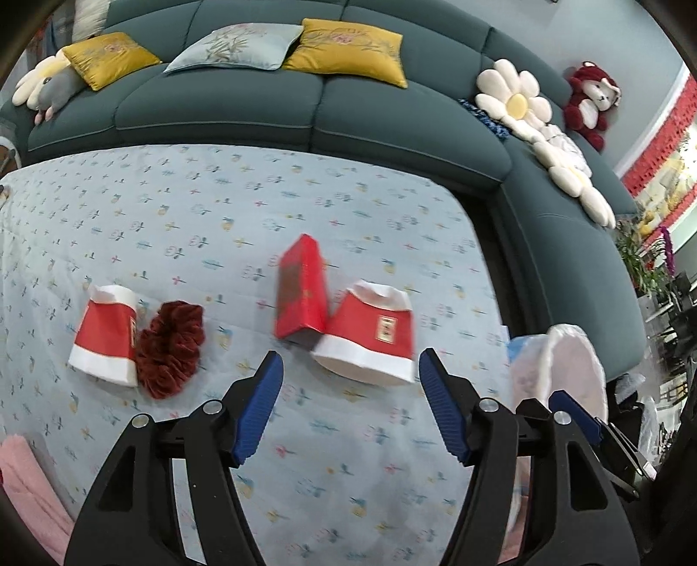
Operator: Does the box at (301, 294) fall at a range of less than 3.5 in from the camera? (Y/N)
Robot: N
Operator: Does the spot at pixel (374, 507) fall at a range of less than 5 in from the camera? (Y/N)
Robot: N
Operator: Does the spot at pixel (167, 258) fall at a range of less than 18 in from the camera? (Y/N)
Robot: Y
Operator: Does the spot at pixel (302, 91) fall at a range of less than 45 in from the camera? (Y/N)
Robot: Y
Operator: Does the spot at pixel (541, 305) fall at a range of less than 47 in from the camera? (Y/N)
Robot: Y
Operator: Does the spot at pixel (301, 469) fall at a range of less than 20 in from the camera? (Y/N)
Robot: Y
